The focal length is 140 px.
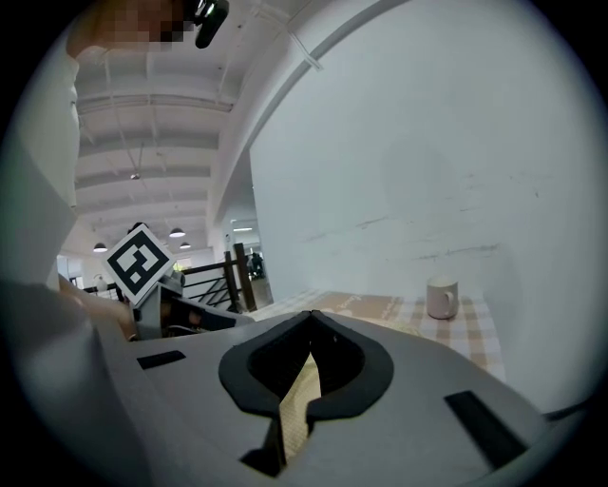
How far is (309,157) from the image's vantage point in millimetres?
697

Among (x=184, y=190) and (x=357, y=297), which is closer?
(x=357, y=297)

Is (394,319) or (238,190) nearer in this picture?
(394,319)

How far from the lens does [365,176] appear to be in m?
0.50

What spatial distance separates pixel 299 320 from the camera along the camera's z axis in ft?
0.31

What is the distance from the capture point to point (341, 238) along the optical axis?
61.9cm

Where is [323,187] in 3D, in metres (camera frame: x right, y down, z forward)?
(0.067, -0.258, 0.655)

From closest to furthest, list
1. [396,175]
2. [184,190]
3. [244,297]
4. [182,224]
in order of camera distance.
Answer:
[396,175], [244,297], [184,190], [182,224]

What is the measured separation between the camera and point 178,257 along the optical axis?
4129mm

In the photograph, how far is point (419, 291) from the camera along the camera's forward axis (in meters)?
0.40

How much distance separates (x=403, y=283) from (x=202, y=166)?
491.1cm

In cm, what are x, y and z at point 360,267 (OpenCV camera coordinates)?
(20.9, 10.5, 56.4)

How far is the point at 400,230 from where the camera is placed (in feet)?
1.42

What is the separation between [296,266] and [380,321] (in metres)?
0.62

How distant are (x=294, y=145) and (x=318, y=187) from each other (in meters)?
0.37

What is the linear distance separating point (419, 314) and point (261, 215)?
1215 millimetres

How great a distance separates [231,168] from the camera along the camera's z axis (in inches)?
66.07
